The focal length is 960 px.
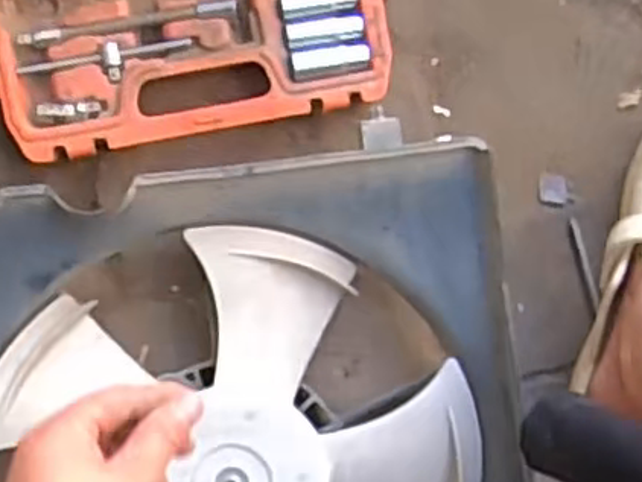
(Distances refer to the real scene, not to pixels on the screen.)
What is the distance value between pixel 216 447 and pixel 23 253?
16.4 centimetres

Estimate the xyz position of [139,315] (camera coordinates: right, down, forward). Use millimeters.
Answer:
(-120, 50, 639)

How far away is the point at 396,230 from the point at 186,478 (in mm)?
198

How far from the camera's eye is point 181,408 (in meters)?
0.460

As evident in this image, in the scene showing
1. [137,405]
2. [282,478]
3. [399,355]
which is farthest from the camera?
[399,355]

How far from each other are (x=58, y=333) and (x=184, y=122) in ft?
0.510

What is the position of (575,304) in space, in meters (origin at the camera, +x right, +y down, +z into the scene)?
(0.178, 0.045, 0.657)

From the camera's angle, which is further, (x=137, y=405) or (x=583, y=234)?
(x=583, y=234)

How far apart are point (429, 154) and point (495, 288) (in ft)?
0.303

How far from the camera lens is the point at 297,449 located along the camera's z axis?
576 mm

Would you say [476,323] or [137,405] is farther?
[476,323]

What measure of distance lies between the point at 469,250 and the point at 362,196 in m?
0.074

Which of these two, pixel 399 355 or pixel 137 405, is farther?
pixel 399 355

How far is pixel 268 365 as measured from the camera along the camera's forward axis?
1.961 feet

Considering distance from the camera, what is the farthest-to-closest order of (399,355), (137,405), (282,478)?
(399,355), (282,478), (137,405)

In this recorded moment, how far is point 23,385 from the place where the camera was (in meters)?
0.582

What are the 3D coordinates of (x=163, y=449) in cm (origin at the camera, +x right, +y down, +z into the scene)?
(-7.3, 9.6, 44.3)

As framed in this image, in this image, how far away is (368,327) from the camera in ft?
2.119

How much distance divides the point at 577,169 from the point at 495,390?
17.9 centimetres

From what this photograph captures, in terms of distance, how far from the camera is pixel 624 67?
0.673 metres

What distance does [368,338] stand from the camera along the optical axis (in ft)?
2.120

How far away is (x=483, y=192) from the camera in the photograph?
589 mm

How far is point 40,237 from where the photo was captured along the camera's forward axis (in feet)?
1.913
